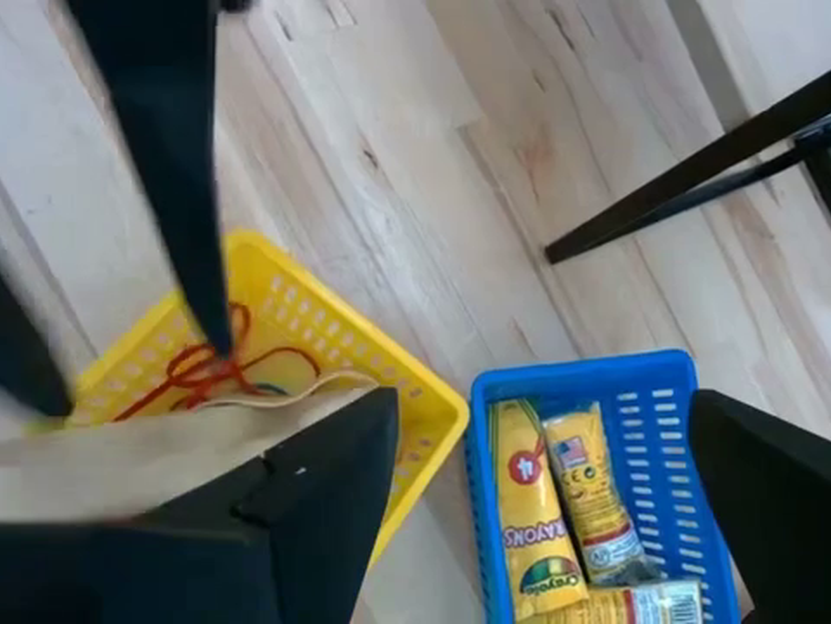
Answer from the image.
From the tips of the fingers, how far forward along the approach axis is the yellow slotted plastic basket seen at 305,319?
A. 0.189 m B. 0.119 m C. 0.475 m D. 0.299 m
B
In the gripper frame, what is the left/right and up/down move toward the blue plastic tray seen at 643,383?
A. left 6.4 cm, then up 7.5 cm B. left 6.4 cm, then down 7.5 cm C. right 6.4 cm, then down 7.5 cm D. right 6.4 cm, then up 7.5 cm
C
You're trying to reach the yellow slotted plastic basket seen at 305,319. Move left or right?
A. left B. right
A
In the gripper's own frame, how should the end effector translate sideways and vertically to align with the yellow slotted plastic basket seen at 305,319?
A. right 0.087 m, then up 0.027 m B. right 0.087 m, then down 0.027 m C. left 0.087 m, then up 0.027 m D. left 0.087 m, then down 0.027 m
D
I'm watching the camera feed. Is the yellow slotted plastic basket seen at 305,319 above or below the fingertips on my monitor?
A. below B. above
B
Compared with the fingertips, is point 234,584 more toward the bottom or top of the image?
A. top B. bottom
B
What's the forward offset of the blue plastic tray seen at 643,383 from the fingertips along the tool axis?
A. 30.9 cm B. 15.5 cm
B
